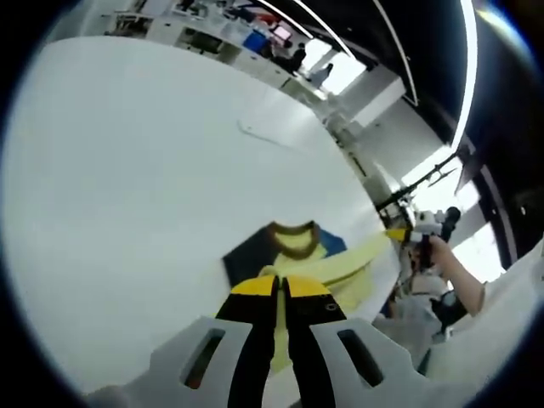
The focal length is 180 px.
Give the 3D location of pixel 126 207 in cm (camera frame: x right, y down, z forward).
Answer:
(-19.4, 0.9, 16.8)

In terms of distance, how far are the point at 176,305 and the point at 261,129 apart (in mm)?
489

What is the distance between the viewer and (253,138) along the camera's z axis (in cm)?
45.5

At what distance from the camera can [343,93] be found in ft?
12.67

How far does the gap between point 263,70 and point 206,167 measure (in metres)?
2.26

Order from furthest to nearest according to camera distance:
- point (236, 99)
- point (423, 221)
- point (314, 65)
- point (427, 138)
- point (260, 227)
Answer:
point (314, 65) > point (427, 138) > point (236, 99) > point (423, 221) > point (260, 227)

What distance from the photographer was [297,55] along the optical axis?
140.60 inches

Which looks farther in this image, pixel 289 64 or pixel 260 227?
pixel 289 64

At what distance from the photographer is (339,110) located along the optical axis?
2.27m

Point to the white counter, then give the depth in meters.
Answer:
(153,187), 0.210 meters

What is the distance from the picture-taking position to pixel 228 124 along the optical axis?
16.33 inches

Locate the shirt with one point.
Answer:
(306,264)

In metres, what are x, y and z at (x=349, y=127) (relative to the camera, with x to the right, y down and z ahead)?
(1.534, -1.573, 3.486)

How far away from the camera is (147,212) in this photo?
0.615 feet

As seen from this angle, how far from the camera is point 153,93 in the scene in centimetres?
29.3

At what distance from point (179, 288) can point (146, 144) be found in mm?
230

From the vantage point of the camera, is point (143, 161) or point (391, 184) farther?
point (391, 184)

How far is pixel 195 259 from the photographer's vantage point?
0.660 feet

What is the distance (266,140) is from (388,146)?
4.80m
